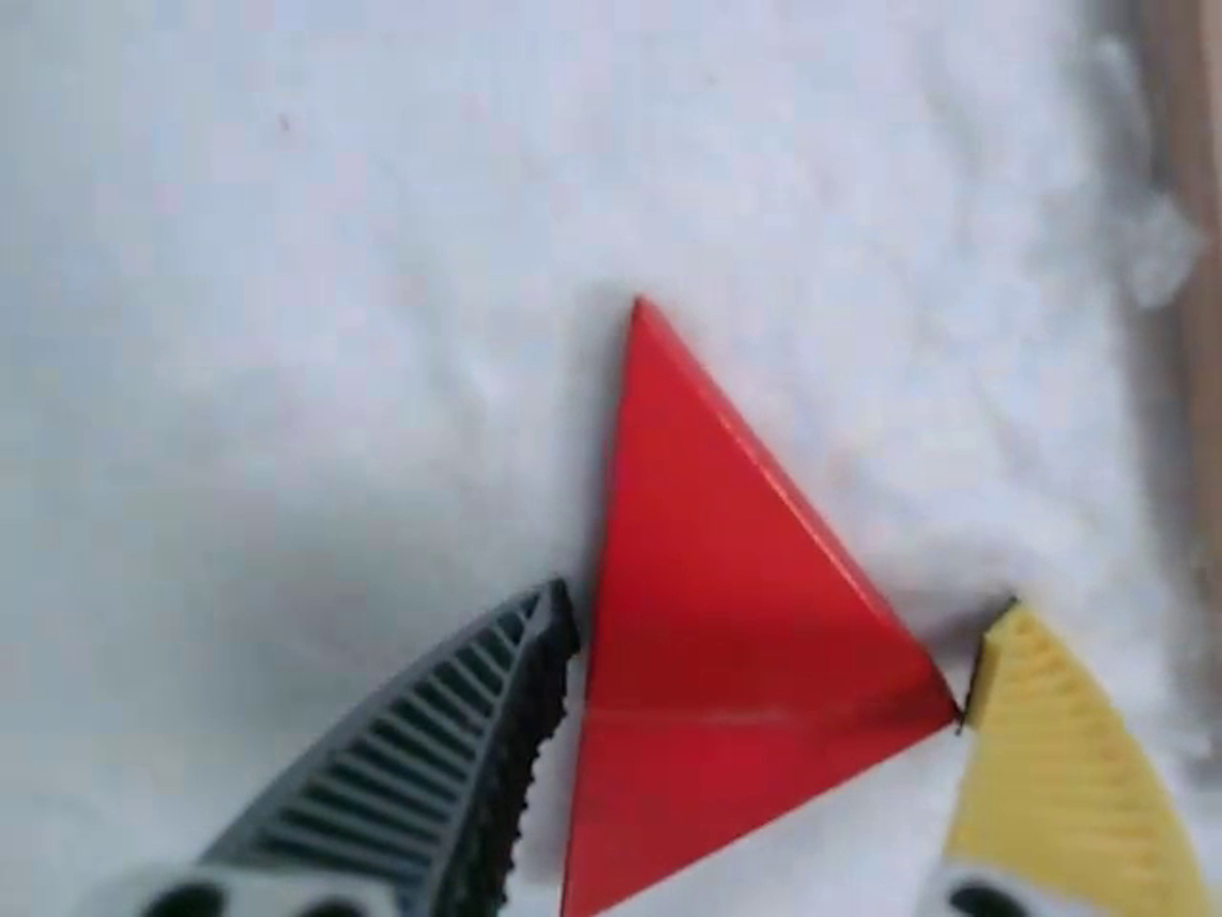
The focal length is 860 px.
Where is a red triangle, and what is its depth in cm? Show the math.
Pixel: (757, 677)
Edge pixels: (596, 607), (918, 644)
Apparent size = √((918 - 596)² + (644 - 607)²) = 324 px
True size ≈ 4.2 cm
Depth = focal length · true size / apparent size = 860 · 4.2 / 324 = 11.1 cm
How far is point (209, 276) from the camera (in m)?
0.106
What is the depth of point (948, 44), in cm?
9.3
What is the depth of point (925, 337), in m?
0.104
